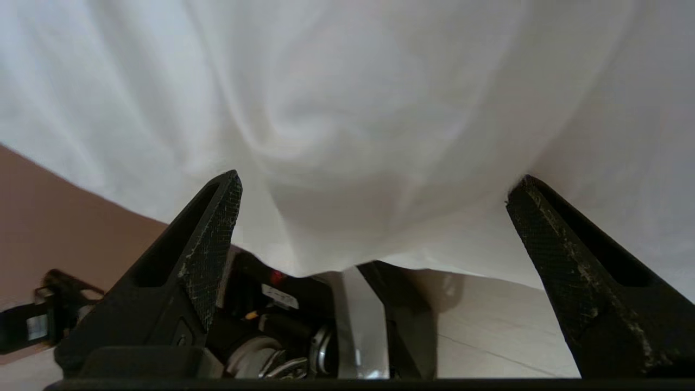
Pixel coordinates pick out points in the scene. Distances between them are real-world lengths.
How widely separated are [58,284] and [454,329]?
0.782 meters

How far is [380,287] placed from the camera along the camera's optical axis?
0.592m

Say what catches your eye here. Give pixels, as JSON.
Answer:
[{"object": "duvet", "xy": [347, 108]}]

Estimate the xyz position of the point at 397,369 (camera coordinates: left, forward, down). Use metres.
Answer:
(-0.081, 0.580, 0.290)

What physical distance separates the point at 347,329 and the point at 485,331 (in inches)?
12.25

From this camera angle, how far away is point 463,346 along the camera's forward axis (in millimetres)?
751

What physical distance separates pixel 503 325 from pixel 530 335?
0.162ft

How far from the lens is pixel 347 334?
0.600m

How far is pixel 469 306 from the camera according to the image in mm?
734

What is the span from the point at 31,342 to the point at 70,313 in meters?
0.087

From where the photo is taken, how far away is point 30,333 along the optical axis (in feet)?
1.998

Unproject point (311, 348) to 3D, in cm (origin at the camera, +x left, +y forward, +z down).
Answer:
(7.4, 69.3, 30.4)

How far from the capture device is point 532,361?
0.662 meters

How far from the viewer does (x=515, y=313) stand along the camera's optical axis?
68.1 cm

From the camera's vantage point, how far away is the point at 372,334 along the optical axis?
0.582 m
